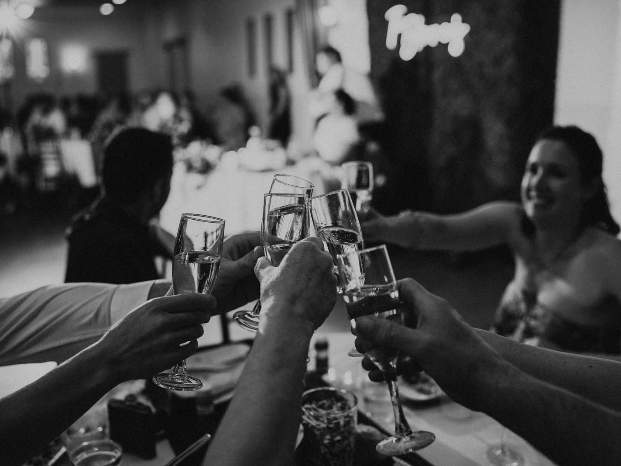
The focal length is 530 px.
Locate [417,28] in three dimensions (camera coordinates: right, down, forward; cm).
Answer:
(114, -216, 568)

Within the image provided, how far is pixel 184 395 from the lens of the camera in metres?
1.28

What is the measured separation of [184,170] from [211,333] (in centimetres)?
177

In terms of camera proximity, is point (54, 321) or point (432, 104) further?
point (432, 104)

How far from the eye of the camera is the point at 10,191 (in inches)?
404

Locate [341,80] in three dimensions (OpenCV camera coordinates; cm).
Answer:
(35, -175, 615)

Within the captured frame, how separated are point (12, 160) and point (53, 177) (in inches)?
66.4

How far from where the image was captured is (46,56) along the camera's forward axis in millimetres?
16329

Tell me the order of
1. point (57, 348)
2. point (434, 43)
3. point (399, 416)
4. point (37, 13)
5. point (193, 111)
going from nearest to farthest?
1. point (399, 416)
2. point (57, 348)
3. point (434, 43)
4. point (193, 111)
5. point (37, 13)

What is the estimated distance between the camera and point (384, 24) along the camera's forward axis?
613cm

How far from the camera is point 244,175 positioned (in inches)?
180

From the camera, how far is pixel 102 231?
2030mm

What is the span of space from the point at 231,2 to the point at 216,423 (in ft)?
36.7

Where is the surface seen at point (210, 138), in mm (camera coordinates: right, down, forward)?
(-2173, -2058, 11596)

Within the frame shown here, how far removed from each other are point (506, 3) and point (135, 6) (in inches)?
590

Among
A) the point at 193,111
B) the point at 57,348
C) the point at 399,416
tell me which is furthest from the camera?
the point at 193,111

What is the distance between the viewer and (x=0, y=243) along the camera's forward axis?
251 inches

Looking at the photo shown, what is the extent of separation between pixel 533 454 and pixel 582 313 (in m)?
0.90

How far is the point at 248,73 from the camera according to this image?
1095 centimetres

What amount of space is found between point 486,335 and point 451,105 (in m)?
4.75

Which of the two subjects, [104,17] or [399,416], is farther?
[104,17]

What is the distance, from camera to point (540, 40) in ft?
15.0

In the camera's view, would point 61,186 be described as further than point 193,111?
No
